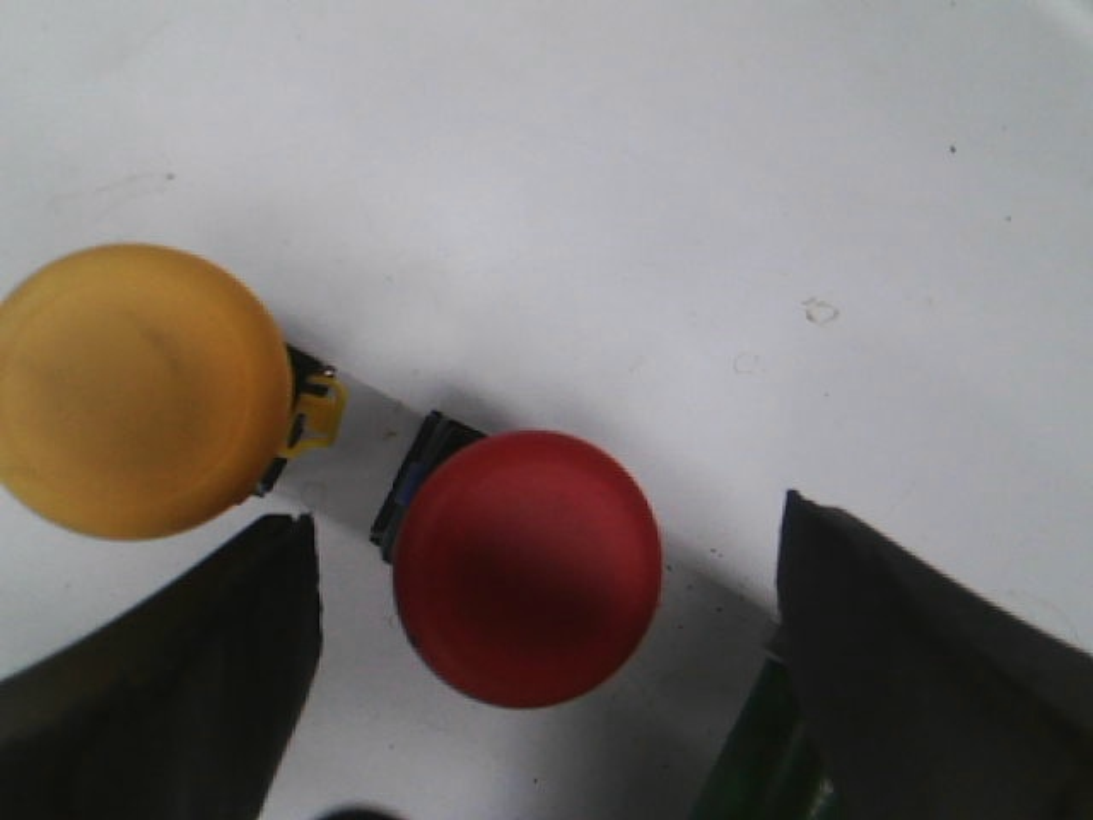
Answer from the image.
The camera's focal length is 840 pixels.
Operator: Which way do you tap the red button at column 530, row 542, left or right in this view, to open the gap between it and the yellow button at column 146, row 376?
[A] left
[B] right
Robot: [B]
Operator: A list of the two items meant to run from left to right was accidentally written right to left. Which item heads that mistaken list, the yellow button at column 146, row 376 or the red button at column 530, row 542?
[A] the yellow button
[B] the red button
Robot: [B]
